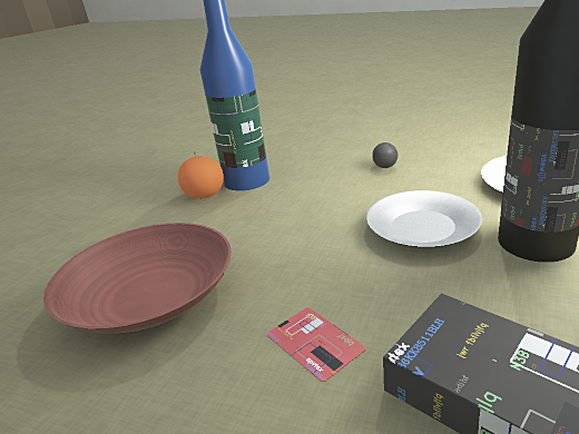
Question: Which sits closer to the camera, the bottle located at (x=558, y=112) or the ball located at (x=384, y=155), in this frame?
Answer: The bottle

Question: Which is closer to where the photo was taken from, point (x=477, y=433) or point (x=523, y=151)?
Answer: Point (x=477, y=433)

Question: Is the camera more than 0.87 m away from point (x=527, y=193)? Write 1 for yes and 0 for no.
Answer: 0

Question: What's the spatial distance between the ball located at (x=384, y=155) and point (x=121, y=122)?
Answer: ~0.717 m

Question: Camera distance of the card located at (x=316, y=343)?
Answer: ~0.437 m

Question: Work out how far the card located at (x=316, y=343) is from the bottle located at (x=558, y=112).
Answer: ~0.317 m

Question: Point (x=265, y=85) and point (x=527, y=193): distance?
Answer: ~1.034 m

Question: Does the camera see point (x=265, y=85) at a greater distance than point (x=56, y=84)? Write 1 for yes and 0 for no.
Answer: 0

